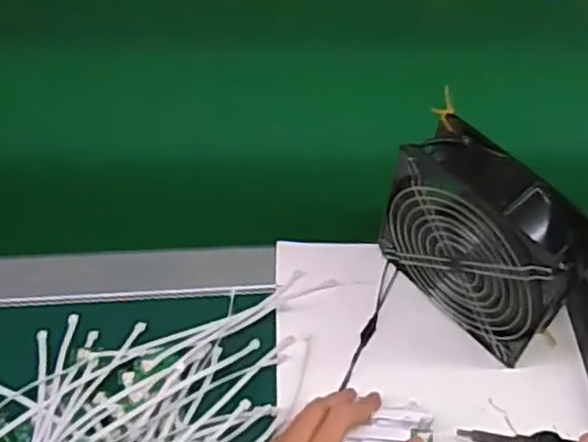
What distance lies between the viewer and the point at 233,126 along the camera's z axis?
1.047 m

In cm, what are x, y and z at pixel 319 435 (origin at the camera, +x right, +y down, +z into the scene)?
(1.9, 13.6, 46.7)

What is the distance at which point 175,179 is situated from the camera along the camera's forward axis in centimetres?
104.6

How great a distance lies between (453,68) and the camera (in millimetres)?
1010

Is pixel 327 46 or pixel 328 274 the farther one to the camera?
pixel 327 46

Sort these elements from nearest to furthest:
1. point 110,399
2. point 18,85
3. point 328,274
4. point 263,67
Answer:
point 110,399 → point 328,274 → point 18,85 → point 263,67

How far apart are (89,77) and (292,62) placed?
0.286m

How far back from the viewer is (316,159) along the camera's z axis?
1.092 meters

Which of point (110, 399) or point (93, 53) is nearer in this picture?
point (110, 399)

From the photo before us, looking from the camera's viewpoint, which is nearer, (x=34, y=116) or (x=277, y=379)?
(x=277, y=379)

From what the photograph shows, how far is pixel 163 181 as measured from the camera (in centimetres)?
104.3

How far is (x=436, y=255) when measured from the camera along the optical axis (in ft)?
1.730

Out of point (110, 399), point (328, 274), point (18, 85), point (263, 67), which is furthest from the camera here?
point (263, 67)

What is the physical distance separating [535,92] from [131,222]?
64.1cm

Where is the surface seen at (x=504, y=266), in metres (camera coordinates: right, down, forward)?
(0.147, 0.031, 0.472)

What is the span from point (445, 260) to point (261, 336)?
0.512ft

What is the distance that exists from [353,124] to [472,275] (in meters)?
0.603

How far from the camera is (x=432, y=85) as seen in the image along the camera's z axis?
102.4 centimetres

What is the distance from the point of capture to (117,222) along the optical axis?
104.8 cm

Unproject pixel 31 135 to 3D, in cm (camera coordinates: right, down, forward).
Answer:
(-34.7, -11.9, 95.0)

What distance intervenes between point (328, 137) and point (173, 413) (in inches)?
24.92

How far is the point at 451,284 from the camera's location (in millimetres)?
538

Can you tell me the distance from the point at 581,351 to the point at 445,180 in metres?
0.199
